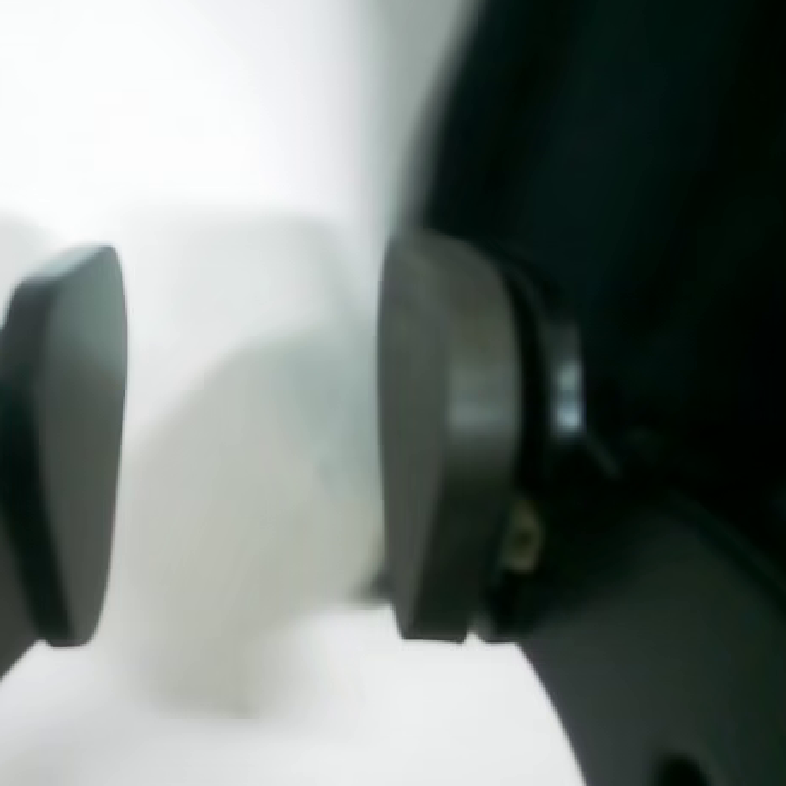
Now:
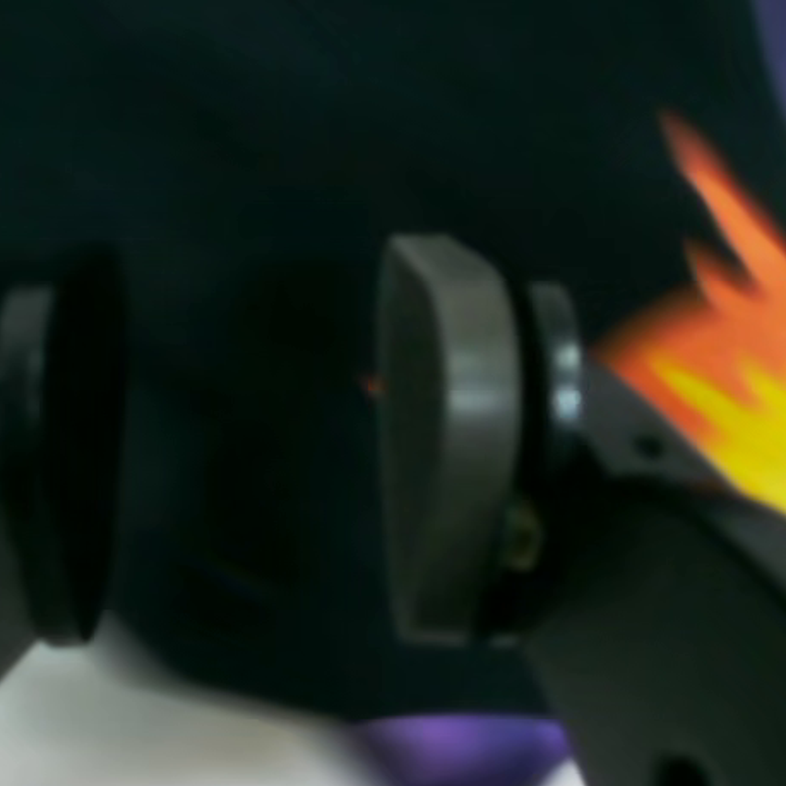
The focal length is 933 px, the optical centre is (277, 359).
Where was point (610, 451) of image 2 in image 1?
on the gripper
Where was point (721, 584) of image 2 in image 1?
on the gripper
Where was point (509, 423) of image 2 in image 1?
on the gripper
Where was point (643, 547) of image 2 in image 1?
on the gripper
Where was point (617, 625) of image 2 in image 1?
on the gripper
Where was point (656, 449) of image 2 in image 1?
on the gripper
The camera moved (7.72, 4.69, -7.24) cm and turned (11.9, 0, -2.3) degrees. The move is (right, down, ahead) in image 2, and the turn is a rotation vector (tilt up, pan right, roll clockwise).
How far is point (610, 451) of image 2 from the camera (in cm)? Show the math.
In image 1: it moves with the camera, so can't triangulate
Estimated depth ≈ 8.3 cm
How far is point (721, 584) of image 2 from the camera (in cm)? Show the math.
In image 1: it moves with the camera, so can't triangulate
Estimated depth ≈ 6.8 cm
